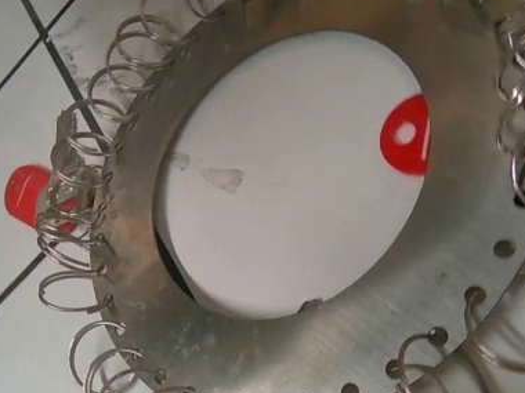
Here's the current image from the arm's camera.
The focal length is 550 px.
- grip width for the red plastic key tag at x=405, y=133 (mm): 12
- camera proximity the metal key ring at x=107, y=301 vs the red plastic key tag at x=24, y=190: metal key ring
